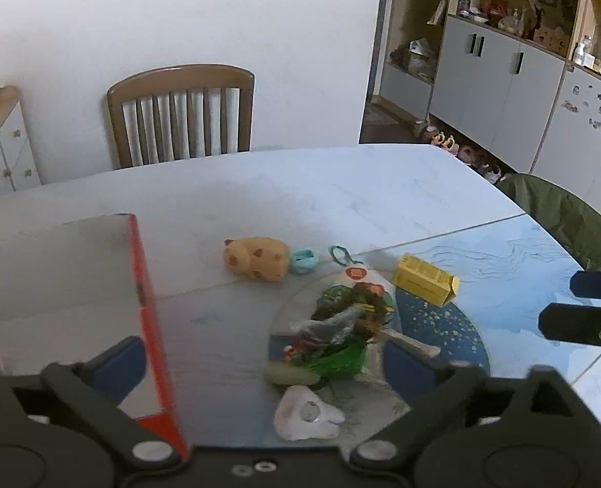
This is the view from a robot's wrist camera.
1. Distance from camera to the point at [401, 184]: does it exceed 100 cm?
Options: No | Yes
No
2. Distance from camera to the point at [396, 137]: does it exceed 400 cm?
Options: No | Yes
No
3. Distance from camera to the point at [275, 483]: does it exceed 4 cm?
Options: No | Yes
Yes
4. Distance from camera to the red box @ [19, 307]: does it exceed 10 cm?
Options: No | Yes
Yes
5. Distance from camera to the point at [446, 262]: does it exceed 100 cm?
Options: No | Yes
No
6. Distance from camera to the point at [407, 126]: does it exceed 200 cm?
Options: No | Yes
Yes
